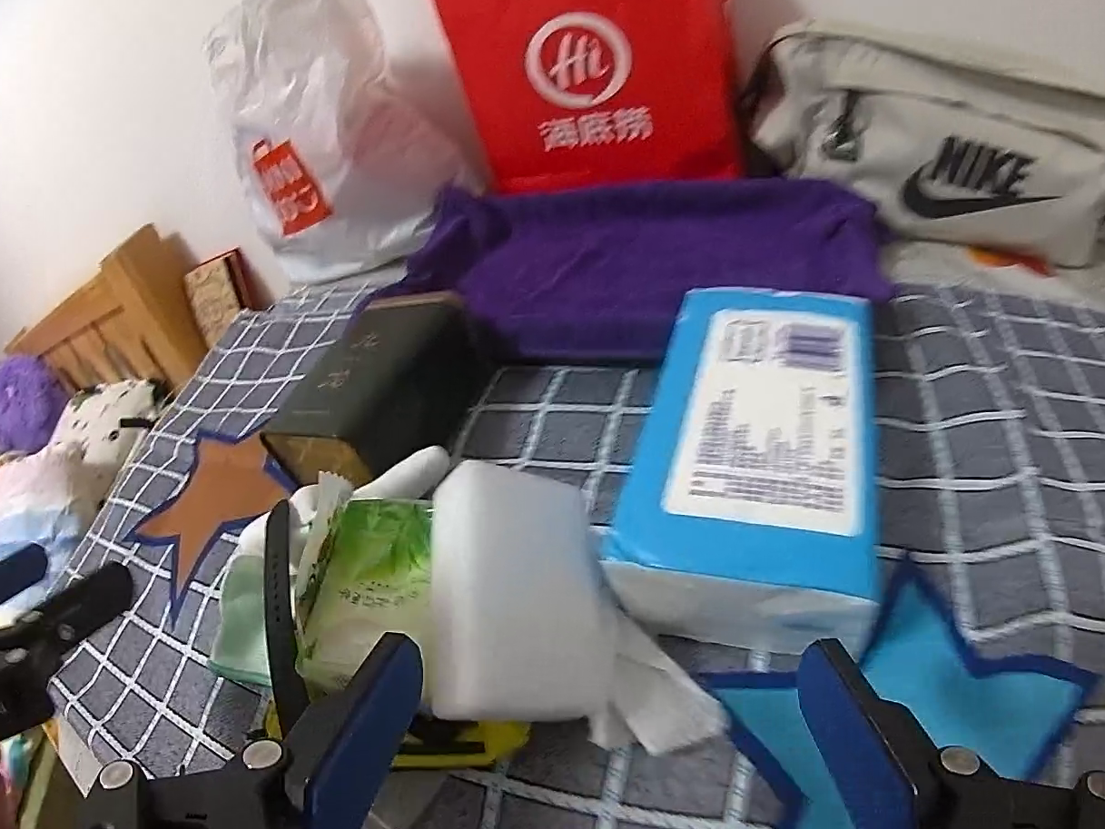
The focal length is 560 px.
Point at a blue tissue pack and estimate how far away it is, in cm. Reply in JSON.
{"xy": [745, 520], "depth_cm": 17.5}
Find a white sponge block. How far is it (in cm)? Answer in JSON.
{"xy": [518, 603], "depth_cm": 16.5}
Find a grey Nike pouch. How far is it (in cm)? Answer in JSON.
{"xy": [968, 143], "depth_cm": 29.7}
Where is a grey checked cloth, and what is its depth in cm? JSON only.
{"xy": [1074, 471], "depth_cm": 21.0}
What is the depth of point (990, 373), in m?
0.255
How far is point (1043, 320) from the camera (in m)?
0.292
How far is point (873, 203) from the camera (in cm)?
34.0
